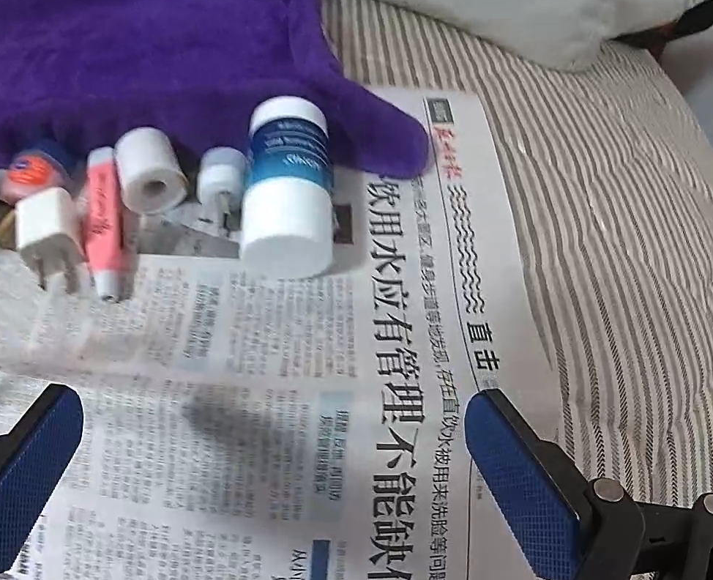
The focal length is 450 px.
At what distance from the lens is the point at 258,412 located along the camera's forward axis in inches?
6.06

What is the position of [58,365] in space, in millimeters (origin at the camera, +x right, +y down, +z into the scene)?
(-117, 32, 150)

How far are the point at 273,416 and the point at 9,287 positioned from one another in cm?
13.7

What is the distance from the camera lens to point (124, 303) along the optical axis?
169 millimetres

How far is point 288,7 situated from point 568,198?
0.758 feet

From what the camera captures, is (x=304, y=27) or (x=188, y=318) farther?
(x=304, y=27)

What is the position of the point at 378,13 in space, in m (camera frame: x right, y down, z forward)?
(0.026, -0.215, 0.307)

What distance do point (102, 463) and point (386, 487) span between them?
4.01 inches

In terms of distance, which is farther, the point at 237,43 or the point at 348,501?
the point at 237,43

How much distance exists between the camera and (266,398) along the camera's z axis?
0.157m

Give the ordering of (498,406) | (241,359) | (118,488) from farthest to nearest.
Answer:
(241,359) > (118,488) > (498,406)

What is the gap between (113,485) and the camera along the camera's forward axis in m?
0.132

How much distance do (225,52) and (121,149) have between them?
0.117 meters

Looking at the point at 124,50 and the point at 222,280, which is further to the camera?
the point at 124,50

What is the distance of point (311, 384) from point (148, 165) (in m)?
0.115

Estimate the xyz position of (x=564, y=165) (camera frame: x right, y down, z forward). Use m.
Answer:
(0.127, -0.071, 0.244)

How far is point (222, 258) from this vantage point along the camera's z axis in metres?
0.186

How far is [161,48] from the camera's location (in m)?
0.252

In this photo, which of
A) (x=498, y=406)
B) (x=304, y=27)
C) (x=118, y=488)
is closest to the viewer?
(x=498, y=406)

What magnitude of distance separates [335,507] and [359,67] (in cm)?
24.9

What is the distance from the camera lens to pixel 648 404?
17.7 cm

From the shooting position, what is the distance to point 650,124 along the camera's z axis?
0.292m

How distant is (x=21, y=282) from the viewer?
16.6 cm
